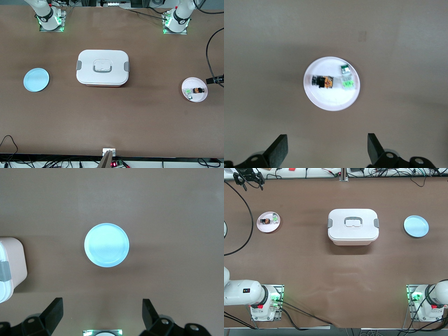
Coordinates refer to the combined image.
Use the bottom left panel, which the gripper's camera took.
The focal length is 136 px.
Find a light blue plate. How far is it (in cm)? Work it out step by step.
Pixel: (107, 245)
Edges: (84, 245), (129, 245)
Apparent span = 129 - 84 = 45 px
True span: about 18.6 cm
Distance = focal length * true span / apparent span = 136 * 18.6 / 45 = 56.2 cm
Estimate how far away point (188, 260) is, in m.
0.60
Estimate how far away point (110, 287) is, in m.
0.62
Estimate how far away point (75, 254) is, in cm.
58.3
